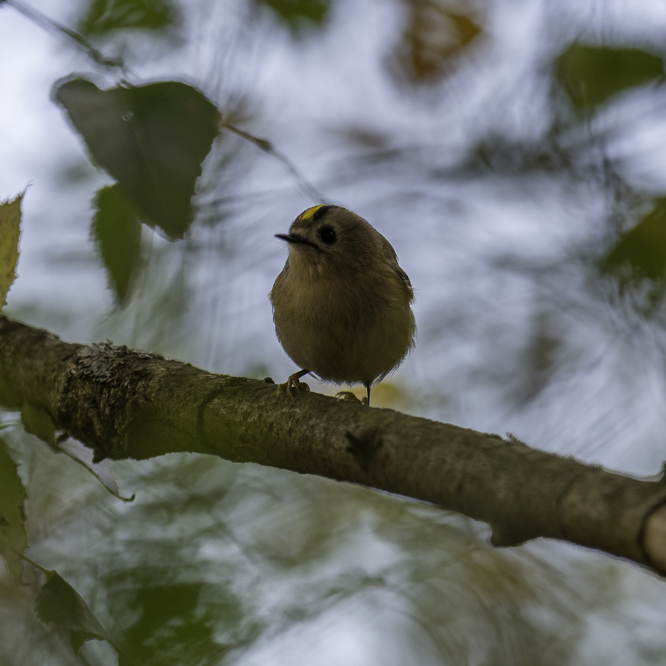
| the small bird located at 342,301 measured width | 5 cm. |
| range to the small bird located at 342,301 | 33 cm. |
